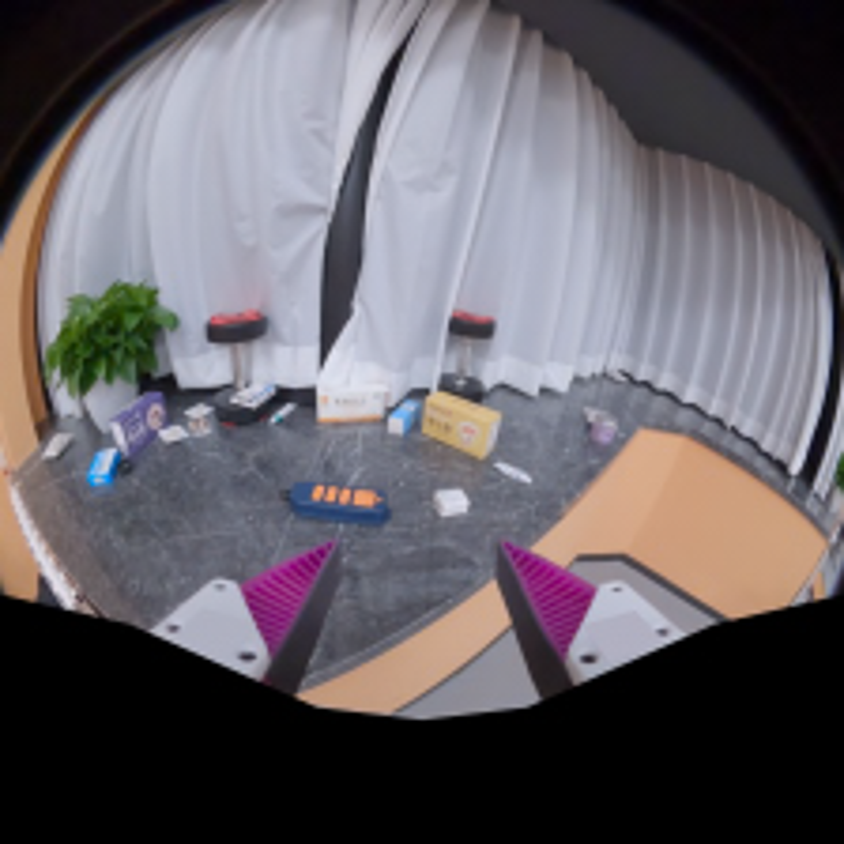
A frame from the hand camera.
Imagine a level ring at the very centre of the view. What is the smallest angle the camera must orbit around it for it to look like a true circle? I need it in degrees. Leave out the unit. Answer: 63
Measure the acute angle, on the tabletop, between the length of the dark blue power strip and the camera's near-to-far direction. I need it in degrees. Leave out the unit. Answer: 83
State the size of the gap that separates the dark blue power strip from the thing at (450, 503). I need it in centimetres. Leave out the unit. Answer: 9.4
